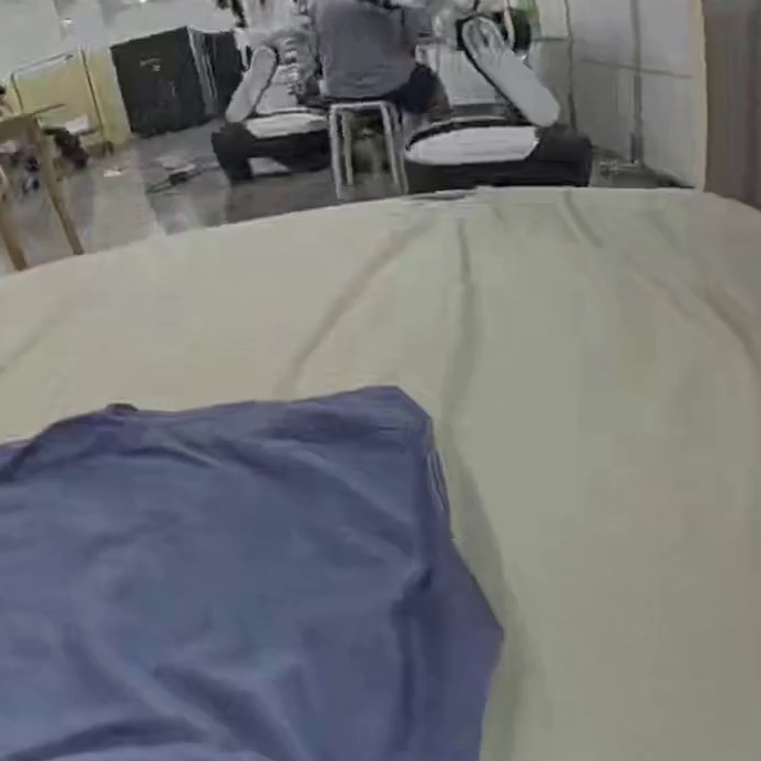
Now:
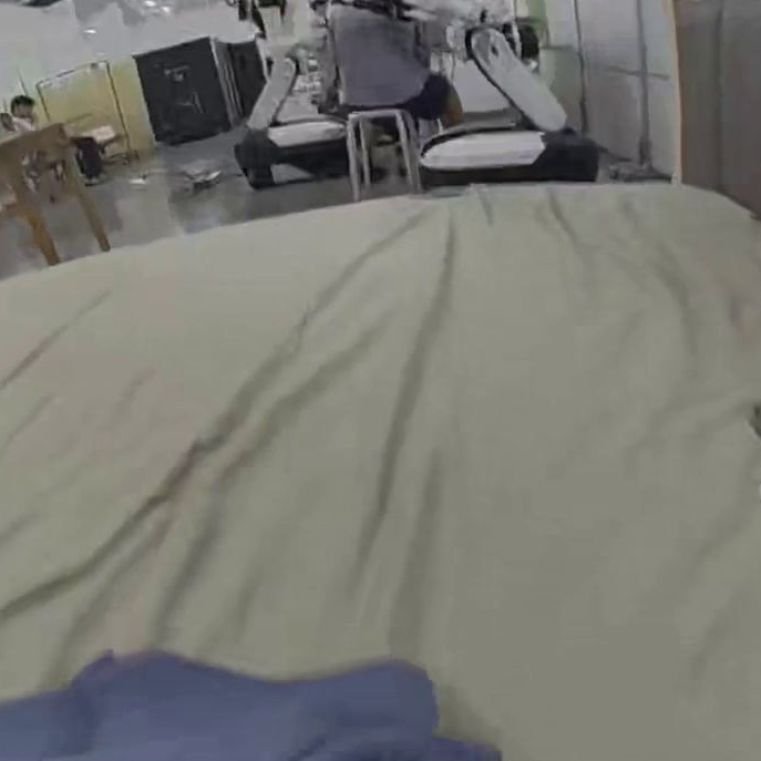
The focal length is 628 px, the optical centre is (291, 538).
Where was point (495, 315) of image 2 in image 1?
[533, 361]
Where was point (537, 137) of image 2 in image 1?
[530, 132]
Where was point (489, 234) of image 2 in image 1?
[507, 247]
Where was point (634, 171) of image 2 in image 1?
[625, 168]
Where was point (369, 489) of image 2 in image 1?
[395, 643]
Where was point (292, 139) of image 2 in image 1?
[272, 130]
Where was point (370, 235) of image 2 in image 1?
[373, 244]
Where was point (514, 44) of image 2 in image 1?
[506, 35]
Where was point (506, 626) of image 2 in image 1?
out of view
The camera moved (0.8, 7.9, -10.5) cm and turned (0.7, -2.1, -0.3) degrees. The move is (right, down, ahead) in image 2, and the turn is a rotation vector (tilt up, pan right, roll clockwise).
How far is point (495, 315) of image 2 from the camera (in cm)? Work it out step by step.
Match in image 1: (533, 361)
Lens distortion: too large to triangulate
Depth by eye ~ 52.7 cm
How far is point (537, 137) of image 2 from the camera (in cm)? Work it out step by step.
Match in image 1: (530, 132)
Lens distortion: too large to triangulate
Depth by eye ~ 195.4 cm
